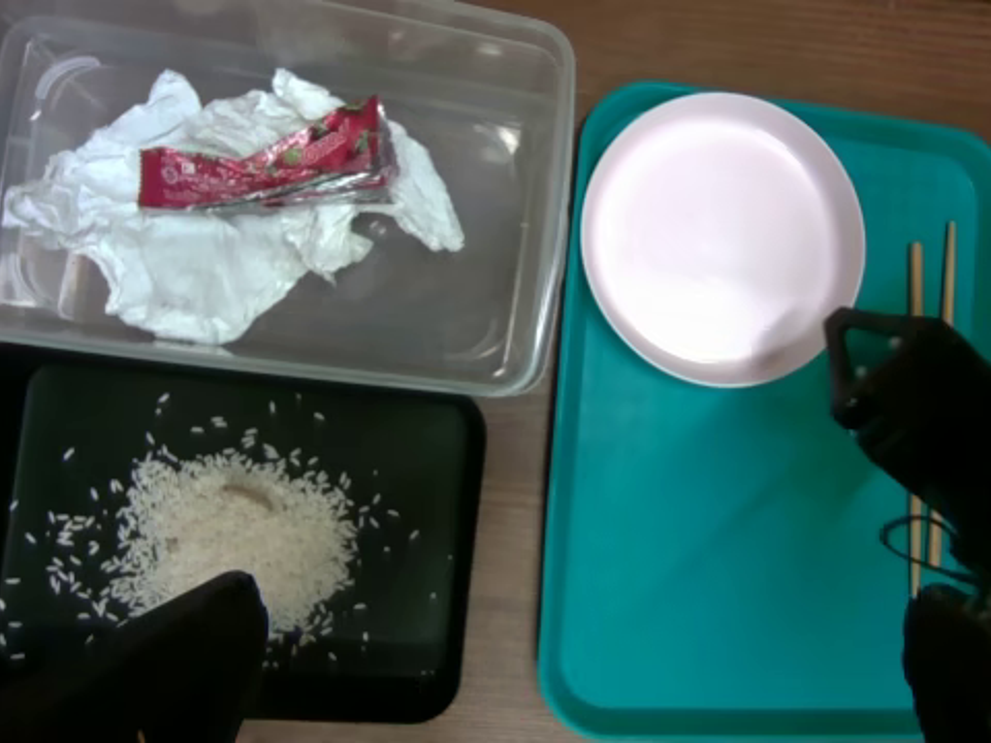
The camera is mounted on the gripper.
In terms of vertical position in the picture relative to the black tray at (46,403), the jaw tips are further down.
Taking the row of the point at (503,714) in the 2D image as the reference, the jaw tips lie above it.
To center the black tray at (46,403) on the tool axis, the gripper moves 12.2 inches left and 4.3 inches down.
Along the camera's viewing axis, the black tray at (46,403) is 14.8 inches out.
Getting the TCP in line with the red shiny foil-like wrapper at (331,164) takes 5.5 inches left and 0.6 inches up.
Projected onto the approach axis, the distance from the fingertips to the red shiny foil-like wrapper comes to 12.0 inches.
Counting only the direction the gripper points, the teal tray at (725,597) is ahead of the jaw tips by 10.1 inches.
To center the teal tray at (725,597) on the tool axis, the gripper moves 3.5 inches right and 9.9 inches down.
